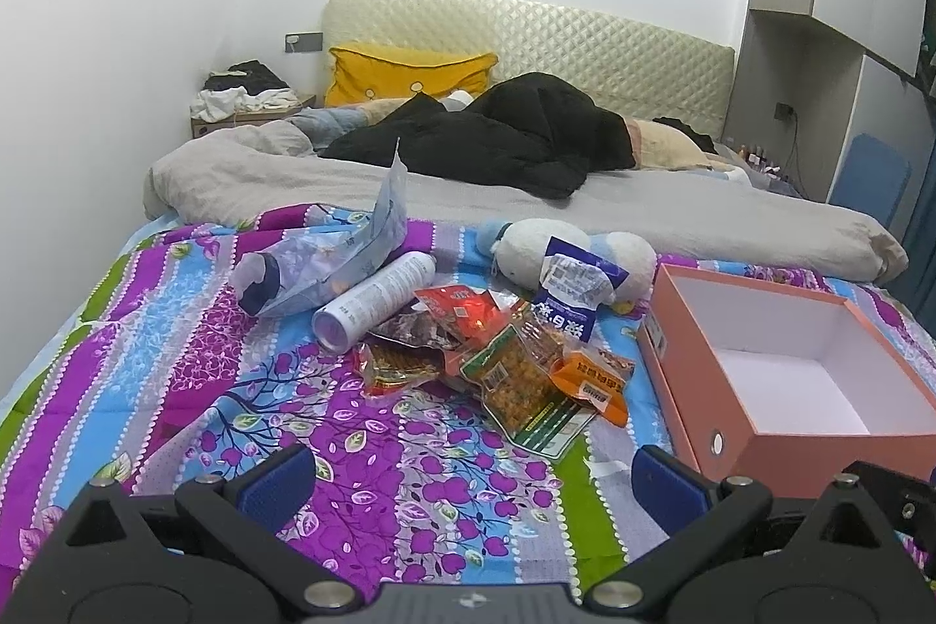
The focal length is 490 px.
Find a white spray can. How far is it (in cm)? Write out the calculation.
Location: (372, 305)
Edges: (363, 280), (389, 318)
Size in the image = sqrt((389 - 363)^2 + (318 - 280)^2) = 46 px
Actual size: about 5.7 cm
Distance = focal length * actual size / size in the image = 490 * 5.7 / 46 = 60.7 cm
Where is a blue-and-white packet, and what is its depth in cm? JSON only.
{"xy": [571, 292], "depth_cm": 61.2}
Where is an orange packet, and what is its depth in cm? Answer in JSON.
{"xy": [597, 380], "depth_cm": 52.0}
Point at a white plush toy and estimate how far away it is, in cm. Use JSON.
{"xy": [544, 243], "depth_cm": 64.9}
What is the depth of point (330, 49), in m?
1.653
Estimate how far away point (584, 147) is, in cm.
105.8
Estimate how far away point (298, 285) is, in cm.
54.7
